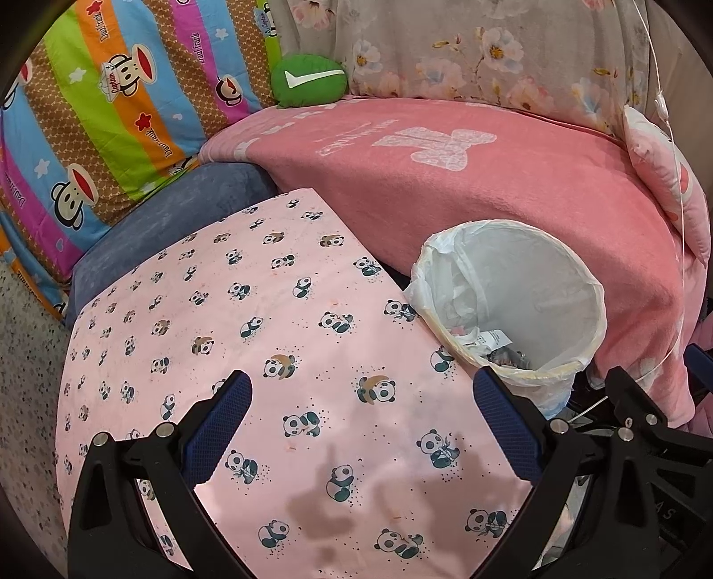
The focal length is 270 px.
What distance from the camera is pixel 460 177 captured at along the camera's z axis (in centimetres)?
39.7

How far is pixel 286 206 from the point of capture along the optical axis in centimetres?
47.4

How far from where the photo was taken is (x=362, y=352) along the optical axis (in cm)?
26.2

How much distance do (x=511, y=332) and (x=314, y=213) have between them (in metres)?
0.401

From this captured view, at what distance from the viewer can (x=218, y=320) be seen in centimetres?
31.2

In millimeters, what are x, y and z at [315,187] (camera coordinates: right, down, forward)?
(-111, -242, 598)

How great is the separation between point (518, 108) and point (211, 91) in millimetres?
1138

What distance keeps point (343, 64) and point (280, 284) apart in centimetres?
119.0

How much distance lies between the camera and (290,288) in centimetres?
33.2

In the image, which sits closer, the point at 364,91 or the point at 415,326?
the point at 415,326

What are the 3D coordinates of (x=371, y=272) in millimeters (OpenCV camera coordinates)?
(11, -24, 332)

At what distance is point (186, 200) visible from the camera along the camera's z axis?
2.152 ft

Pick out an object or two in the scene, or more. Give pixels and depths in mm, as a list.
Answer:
- green cushion (308, 80): 924 mm
- pink panda-print tablecloth (232, 321): 308 mm

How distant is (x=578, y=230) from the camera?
300 mm

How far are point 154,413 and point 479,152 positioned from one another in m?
0.674

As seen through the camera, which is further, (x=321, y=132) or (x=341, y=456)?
(x=321, y=132)

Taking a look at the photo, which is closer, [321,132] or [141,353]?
[141,353]

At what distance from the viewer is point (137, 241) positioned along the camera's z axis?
532 mm
